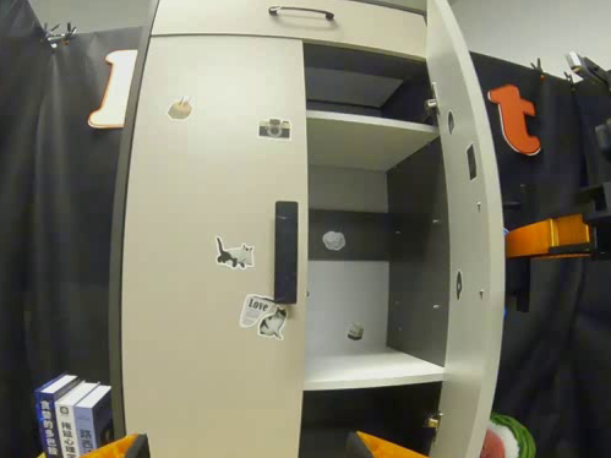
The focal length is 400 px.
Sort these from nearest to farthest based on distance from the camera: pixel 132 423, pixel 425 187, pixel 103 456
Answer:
pixel 103 456, pixel 132 423, pixel 425 187

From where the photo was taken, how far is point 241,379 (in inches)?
18.90

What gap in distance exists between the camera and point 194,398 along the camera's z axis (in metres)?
0.463

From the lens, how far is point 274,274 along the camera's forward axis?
1.608ft

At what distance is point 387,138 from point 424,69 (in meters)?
0.183

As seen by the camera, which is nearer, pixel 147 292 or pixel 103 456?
pixel 103 456

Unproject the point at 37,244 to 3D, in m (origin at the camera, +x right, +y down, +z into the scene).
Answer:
(-0.698, 0.029, 0.852)

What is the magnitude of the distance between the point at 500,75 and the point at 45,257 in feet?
4.959

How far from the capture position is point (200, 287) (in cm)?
48.9

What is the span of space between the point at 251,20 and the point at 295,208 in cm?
39.6

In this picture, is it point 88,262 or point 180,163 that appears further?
point 88,262

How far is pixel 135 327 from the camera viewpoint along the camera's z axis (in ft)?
1.517

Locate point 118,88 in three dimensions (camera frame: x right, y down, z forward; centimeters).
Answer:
(-50.8, -46.8, 95.4)

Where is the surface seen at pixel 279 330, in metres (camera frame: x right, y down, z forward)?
(-0.032, 0.151, 0.501)

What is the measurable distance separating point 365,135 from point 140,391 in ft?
1.917

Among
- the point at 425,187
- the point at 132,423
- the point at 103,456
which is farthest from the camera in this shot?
the point at 425,187

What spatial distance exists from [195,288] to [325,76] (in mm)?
528

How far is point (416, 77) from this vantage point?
0.701 metres

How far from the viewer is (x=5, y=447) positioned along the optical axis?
0.603m

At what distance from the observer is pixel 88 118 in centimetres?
93.7

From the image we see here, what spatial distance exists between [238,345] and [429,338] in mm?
358

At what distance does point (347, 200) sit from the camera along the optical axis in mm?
848

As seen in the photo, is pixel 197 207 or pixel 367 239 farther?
pixel 367 239
